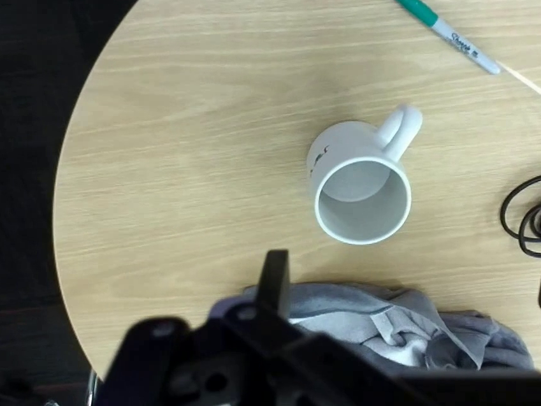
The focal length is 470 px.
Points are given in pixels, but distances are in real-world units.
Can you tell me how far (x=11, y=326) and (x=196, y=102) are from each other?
1.397 metres

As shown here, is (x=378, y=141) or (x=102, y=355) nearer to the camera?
(x=378, y=141)

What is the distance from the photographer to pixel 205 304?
0.599m

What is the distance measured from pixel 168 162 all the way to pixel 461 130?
1.049 ft

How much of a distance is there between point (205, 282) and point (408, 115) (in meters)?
0.318

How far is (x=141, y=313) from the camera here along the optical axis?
0.606 metres

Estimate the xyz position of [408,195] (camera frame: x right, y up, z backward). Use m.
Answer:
(0.127, 0.007, -0.419)

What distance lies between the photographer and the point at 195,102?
49.3 centimetres

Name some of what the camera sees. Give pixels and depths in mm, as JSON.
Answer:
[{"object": "mug", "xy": [355, 180], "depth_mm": 519}]

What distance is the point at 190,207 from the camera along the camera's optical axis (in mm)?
542

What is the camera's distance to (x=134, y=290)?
59.1cm

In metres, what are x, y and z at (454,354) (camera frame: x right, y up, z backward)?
(0.235, -0.194, -0.570)

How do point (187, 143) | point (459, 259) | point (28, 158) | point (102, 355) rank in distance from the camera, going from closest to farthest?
point (187, 143) → point (459, 259) → point (102, 355) → point (28, 158)

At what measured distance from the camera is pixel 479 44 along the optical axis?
1.493ft

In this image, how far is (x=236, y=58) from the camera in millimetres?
474

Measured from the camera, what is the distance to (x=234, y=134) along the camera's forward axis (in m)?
0.504

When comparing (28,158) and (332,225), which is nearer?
(332,225)

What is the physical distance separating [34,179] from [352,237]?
1.169 m
